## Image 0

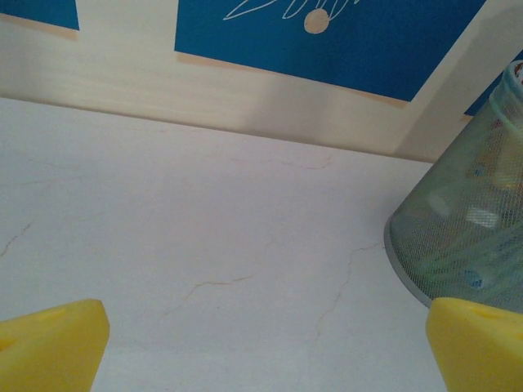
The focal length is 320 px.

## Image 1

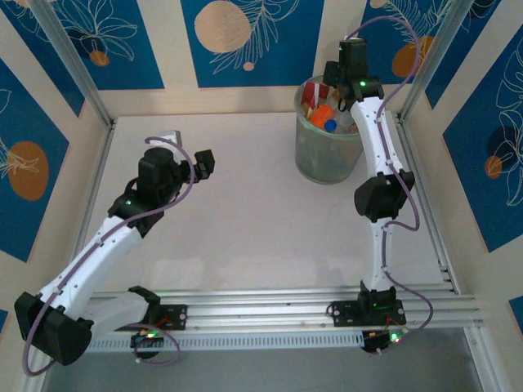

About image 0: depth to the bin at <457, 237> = 37.1 cm
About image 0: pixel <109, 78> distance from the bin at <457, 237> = 52.5 cm
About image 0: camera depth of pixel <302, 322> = 39.4 cm
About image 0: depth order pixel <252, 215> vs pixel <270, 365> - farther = pixel <252, 215>
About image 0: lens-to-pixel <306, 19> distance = 44.7 cm
